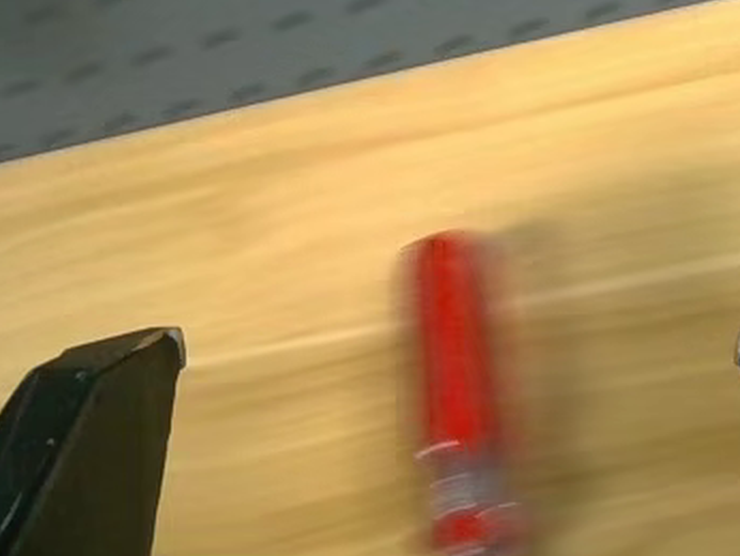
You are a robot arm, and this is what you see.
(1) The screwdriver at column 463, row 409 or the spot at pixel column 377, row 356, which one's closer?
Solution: It's the screwdriver at column 463, row 409.
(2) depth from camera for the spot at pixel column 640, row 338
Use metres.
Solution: About 0.216 m.
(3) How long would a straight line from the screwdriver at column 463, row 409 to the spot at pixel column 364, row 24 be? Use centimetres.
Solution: About 13.8 cm, straight-line.
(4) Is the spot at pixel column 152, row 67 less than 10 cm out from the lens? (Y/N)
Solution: N
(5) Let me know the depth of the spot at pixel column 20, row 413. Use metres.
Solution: 0.075 m.
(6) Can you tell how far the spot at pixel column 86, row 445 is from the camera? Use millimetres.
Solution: Its depth is about 75 mm.
